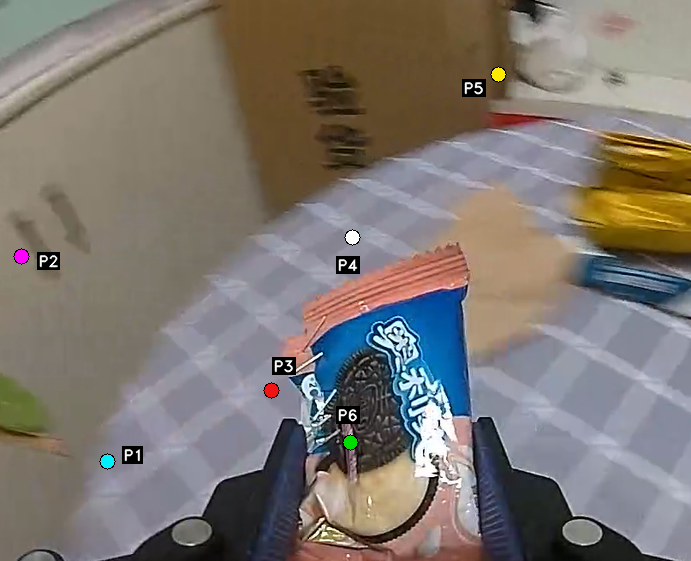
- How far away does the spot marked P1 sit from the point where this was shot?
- 21.0cm
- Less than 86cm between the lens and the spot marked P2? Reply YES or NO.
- YES
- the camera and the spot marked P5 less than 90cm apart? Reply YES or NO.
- NO
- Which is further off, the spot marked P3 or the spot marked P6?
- The spot marked P3
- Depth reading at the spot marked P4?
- 30.1cm
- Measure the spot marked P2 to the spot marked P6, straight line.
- 73.8cm
